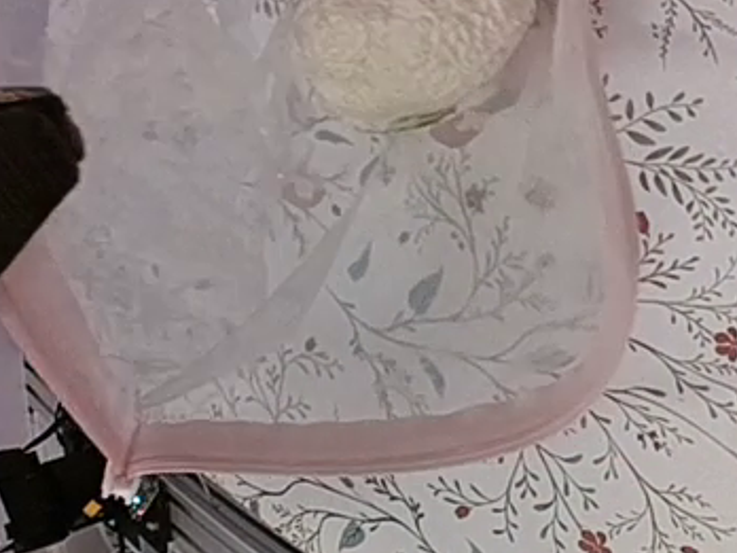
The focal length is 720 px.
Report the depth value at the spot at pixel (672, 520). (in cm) 28.9 cm
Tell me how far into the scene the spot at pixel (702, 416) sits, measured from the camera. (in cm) 27.4 cm
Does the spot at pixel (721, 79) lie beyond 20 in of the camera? no
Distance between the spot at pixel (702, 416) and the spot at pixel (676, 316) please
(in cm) 4.4 cm
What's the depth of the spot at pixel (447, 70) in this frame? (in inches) 11.9 in
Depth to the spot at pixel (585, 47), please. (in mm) 285 mm
